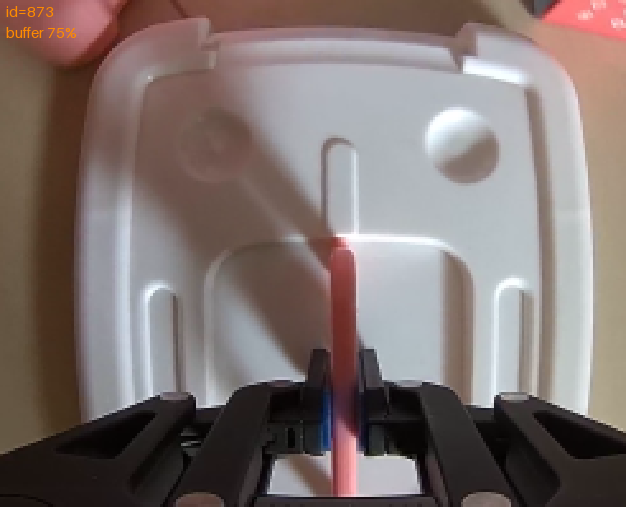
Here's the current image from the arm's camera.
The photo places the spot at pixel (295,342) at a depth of 0.169 m.
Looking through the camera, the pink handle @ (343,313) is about 0.135 m away.
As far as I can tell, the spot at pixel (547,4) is 0.171 m from the camera.
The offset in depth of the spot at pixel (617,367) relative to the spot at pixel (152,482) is 0.118 m.
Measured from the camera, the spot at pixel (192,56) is 0.168 m away.
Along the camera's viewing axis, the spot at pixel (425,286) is 0.170 m out.
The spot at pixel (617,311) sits 0.184 m from the camera.
